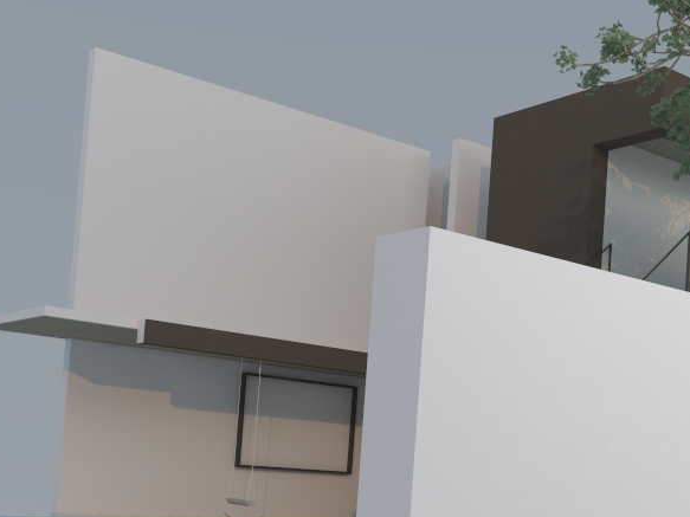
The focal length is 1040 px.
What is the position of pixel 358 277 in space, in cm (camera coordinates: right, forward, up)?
(19, 1548, -28)

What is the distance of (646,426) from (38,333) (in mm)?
7689

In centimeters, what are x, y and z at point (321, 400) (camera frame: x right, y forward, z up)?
(-33, 1480, -201)

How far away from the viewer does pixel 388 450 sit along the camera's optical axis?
236 inches

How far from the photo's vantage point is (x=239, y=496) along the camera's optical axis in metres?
13.8

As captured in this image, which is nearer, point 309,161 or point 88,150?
point 88,150

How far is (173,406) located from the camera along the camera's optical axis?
13372mm

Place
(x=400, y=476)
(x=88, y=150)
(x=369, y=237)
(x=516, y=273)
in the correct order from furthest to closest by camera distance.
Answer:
(x=369, y=237)
(x=88, y=150)
(x=516, y=273)
(x=400, y=476)

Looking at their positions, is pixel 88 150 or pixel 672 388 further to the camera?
pixel 88 150

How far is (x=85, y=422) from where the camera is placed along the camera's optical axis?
12.6m

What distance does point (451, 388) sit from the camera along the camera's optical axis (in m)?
6.05

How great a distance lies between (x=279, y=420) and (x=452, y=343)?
28.1 ft

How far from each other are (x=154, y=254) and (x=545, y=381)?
790 centimetres

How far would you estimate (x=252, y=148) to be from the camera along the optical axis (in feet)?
47.9

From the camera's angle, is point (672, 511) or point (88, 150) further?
point (88, 150)

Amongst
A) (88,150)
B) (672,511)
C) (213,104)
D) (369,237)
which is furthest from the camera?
(369,237)

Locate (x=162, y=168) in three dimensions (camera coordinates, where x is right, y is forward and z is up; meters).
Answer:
(-2.35, 13.70, 1.15)

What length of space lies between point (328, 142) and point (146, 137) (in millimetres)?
2916

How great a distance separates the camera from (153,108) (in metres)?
13.7

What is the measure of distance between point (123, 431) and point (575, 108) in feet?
23.0

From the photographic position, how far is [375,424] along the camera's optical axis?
20.2 ft

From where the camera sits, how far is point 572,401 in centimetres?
668

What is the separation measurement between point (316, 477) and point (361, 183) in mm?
4360
